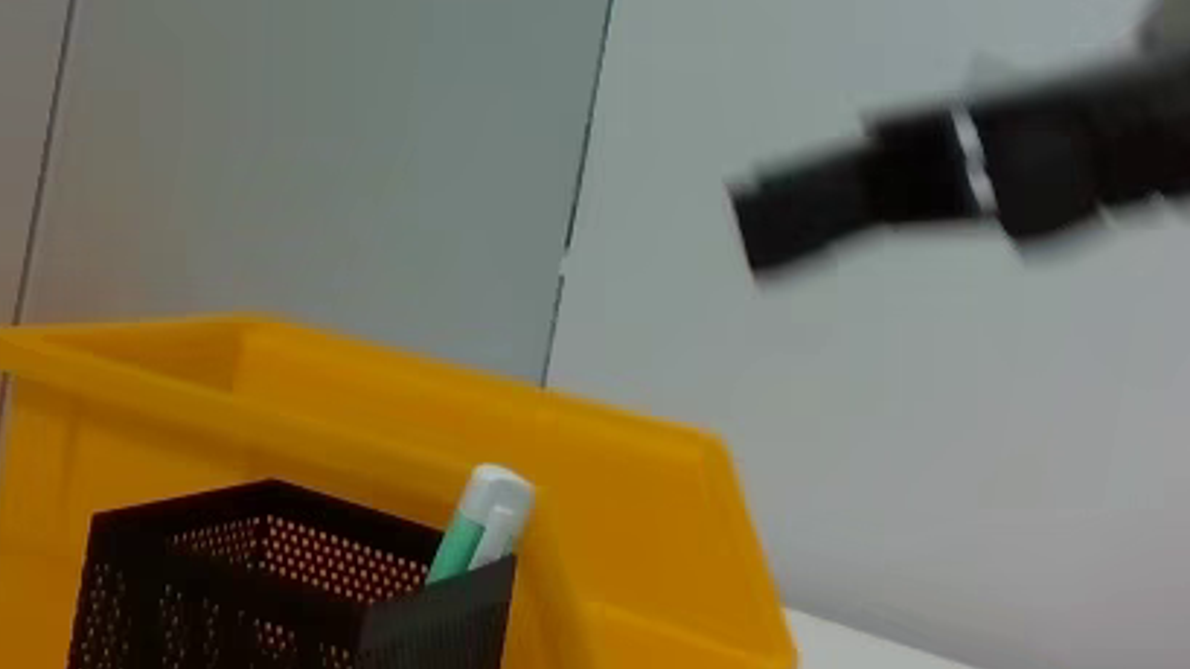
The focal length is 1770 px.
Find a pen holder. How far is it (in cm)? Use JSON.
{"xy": [260, 641], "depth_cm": 36.2}
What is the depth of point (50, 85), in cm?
58.5
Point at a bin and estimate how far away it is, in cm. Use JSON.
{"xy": [647, 664], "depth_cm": 54.6}
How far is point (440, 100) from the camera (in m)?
0.80
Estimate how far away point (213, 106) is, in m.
0.66
